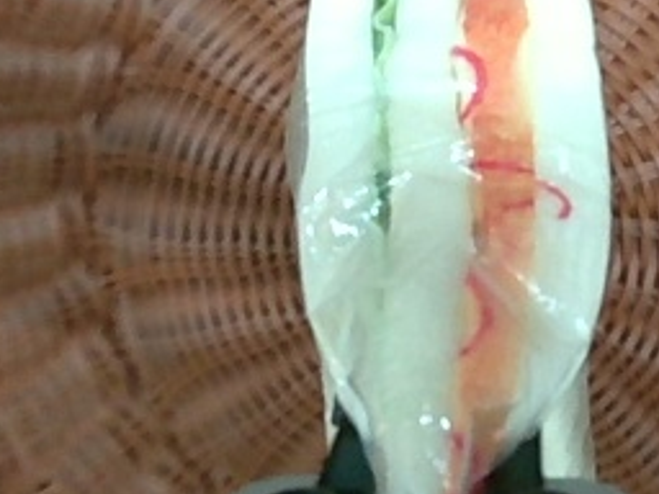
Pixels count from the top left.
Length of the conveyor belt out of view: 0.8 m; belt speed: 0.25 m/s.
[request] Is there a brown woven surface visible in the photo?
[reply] Yes, a brown woven surface is visible.
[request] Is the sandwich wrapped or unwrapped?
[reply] The sandwich is wrapped in clear plastic.
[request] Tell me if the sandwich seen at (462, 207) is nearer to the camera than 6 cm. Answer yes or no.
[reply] no
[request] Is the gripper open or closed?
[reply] Open, around an item.
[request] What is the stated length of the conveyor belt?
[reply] The stated length of the conveyor belt is 0.8 m.
